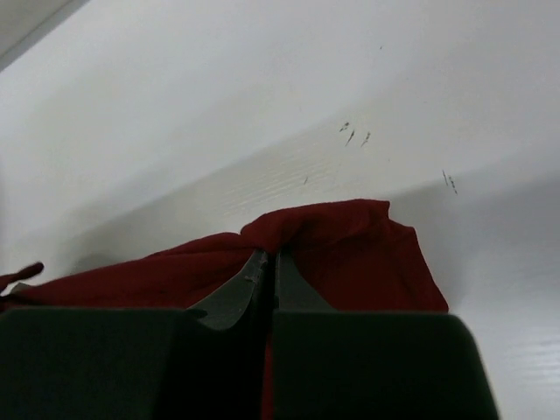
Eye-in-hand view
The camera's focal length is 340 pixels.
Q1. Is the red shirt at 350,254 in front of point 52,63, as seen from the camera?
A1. Yes.

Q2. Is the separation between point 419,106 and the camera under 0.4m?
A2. Yes.

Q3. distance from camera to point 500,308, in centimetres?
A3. 26.3

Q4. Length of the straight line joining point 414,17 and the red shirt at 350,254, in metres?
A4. 0.222

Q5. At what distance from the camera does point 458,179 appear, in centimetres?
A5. 27.5

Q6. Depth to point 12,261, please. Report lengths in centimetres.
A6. 48.2

